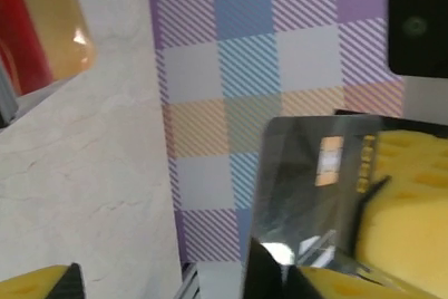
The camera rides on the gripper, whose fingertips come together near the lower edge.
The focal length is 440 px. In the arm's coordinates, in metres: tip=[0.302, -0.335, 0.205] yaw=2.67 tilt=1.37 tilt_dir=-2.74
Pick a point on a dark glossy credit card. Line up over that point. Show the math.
Dark glossy credit card: pixel (312, 201)
Where the gripper would land: left of the image
Offset right in the image ≈ 0.014 m
Offset up in the image ≈ 0.019 m
Image right, in the arm's axes = (cos(yaw), sin(yaw)) = (cos(2.67), sin(2.67)) = (-0.891, 0.454)
Image up, in the arm's axes = (-sin(yaw), cos(yaw)) = (-0.454, -0.891)
Move = offset right × image right + offset up × image up = 0.014 × (-0.891, 0.454) + 0.019 × (-0.454, -0.891) = (-0.021, -0.011) m
Target = tip + move = (0.302, -0.335) + (-0.021, -0.011) = (0.281, -0.346) m
Length of the move = √((-0.021)² + (-0.011)²) = 0.024 m
Already lined up (within 0.02 m)? 0.024 ≥ 0.02, so no
